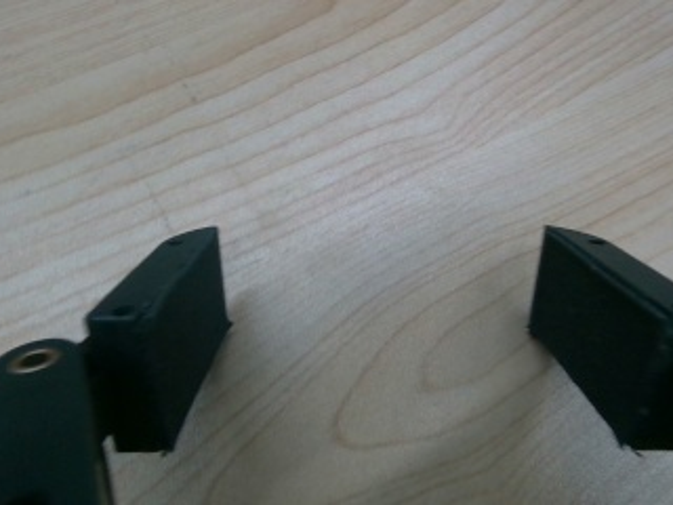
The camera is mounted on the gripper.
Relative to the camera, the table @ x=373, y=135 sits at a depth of 12.7 centimeters.
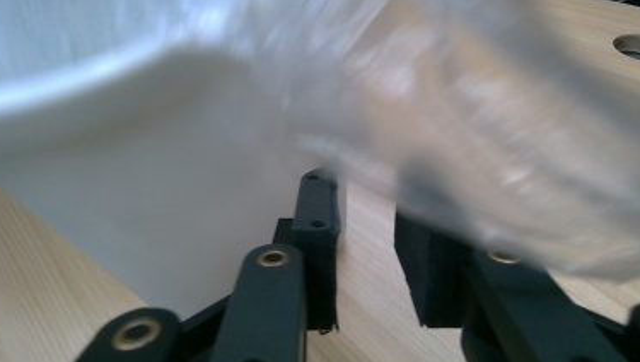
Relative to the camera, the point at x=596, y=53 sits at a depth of 32.2 centimeters.
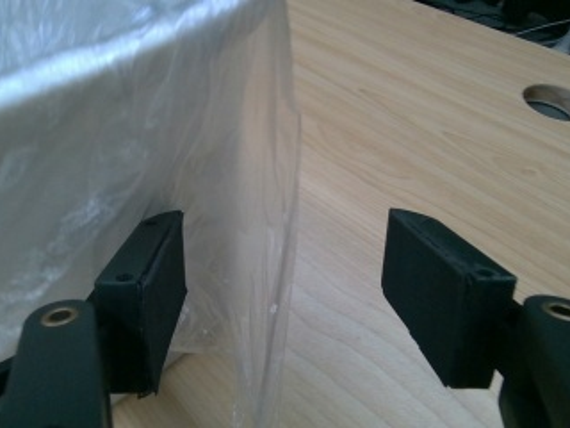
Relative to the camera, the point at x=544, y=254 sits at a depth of 23.6 centimeters.
